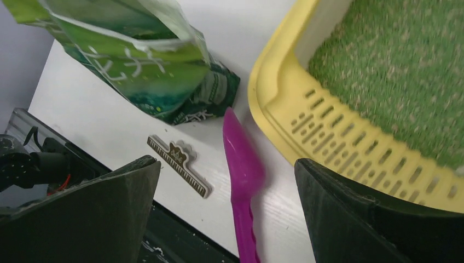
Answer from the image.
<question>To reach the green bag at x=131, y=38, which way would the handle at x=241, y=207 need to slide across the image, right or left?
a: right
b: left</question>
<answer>b</answer>
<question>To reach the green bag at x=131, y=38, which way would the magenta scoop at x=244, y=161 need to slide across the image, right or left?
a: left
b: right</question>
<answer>a</answer>
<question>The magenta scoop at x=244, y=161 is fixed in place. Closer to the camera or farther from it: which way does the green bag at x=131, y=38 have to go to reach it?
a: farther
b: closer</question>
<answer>a</answer>
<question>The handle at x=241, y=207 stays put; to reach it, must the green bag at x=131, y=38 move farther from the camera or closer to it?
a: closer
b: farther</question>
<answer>b</answer>
